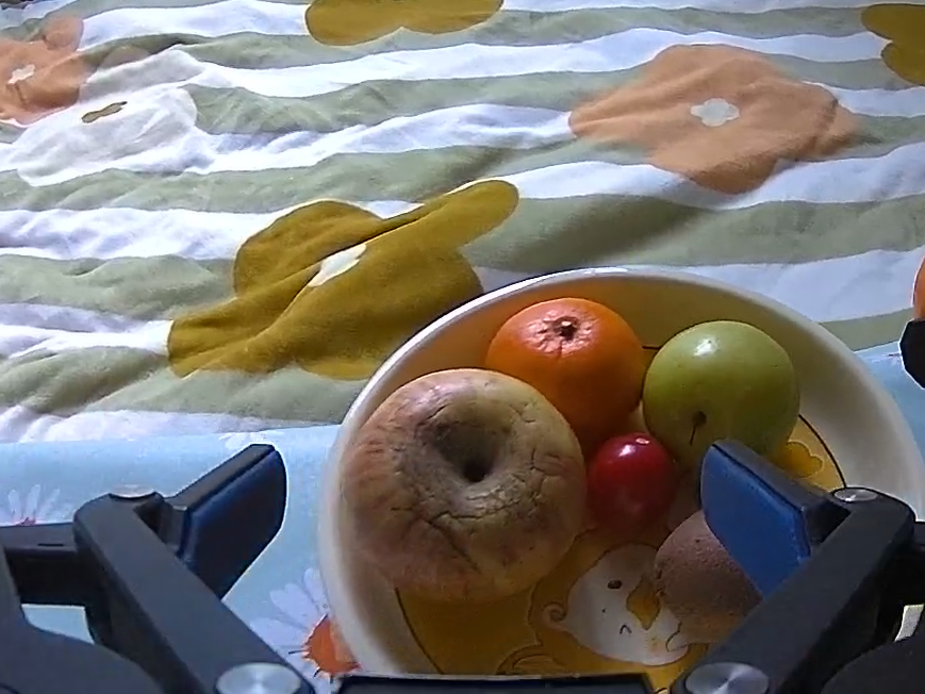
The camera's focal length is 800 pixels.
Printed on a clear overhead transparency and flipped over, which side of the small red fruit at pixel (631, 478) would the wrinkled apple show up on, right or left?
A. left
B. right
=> B
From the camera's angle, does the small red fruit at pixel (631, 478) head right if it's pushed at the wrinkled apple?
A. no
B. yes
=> A
